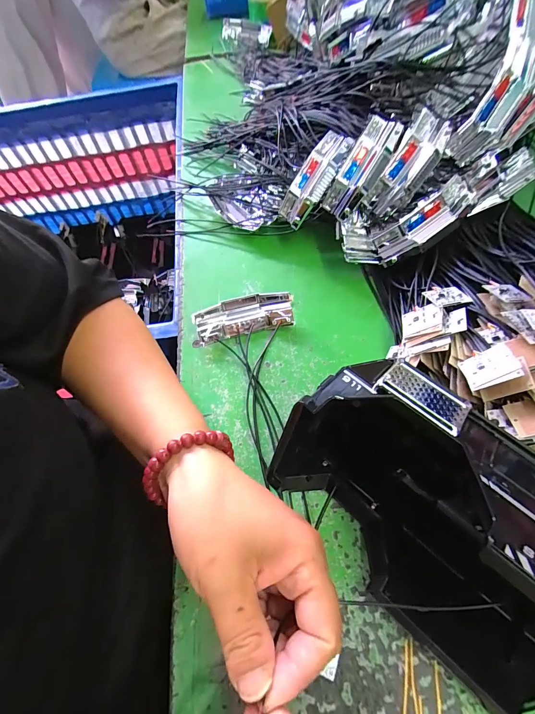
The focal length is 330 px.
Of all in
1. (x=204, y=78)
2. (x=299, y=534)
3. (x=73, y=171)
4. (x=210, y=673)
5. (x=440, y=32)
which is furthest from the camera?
(x=73, y=171)

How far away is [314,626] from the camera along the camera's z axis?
0.502 feet

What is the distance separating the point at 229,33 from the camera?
0.653 meters

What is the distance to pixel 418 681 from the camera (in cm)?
20.9

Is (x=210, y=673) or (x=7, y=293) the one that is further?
(x=210, y=673)

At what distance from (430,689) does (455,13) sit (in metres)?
0.532

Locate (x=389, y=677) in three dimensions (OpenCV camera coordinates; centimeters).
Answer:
(7.7, 20.3, 21.1)

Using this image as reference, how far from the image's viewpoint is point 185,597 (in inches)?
9.49

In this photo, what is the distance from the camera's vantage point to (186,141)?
0.526 metres

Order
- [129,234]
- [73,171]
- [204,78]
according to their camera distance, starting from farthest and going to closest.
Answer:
[129,234] → [73,171] → [204,78]

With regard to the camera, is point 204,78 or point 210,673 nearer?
point 210,673

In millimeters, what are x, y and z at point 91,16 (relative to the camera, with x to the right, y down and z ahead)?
(-593, -1144, 1122)

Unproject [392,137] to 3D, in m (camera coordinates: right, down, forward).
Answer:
(0.117, -0.205, 0.312)

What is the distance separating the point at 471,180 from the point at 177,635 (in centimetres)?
44.3

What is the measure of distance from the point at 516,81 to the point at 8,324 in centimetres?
43.5

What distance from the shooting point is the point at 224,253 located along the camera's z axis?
399 mm

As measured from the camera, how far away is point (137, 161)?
808 millimetres

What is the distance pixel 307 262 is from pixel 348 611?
1.058ft

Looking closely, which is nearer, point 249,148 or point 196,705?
point 196,705

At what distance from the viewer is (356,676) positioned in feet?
0.699

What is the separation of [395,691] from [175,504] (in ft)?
0.618

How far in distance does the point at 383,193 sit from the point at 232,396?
0.814 feet

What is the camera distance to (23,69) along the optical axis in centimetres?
118.0
